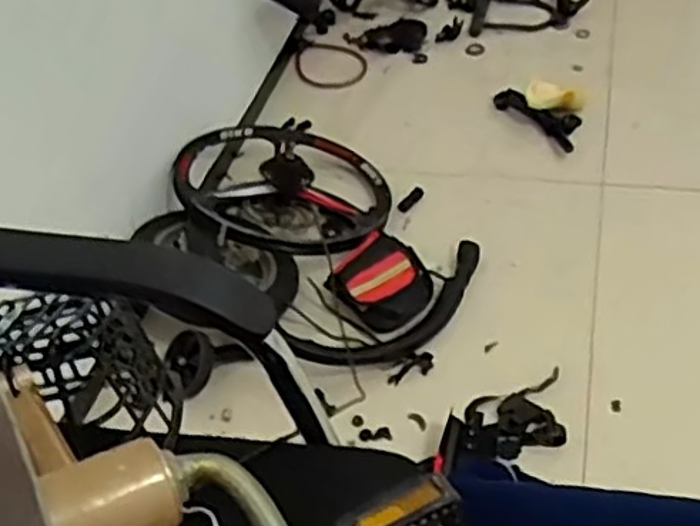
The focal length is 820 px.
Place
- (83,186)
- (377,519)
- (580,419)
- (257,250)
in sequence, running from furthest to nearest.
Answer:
1. (83,186)
2. (257,250)
3. (580,419)
4. (377,519)

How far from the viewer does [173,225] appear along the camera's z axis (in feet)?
4.763

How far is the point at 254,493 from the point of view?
1.371ft

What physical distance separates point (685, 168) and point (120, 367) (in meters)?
1.249

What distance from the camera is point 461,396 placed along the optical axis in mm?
1277

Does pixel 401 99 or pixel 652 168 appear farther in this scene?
pixel 401 99

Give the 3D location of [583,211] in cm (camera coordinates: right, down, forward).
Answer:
(47.7, -10.4, 164.4)

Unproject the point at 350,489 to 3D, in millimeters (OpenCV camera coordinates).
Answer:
(1, 190, 679)

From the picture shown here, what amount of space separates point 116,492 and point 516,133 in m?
1.449

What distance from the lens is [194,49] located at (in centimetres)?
189.9

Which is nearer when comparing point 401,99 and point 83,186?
point 401,99

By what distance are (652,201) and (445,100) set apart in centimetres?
52.2

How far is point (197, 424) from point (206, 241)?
12.65 inches

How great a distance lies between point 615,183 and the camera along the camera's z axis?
1598 mm

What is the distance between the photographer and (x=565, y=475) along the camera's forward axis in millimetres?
1180

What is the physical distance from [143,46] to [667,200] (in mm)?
1204

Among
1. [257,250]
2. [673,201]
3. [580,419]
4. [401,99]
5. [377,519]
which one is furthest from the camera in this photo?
[401,99]

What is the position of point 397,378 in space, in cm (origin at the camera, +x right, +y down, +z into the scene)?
(7.7, 18.7, 131.2)

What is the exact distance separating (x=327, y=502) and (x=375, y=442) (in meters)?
0.545

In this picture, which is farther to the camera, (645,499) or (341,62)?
(341,62)

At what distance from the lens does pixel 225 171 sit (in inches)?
67.45

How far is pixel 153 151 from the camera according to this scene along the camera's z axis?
2.134 m

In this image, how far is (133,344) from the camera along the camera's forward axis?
0.742 metres
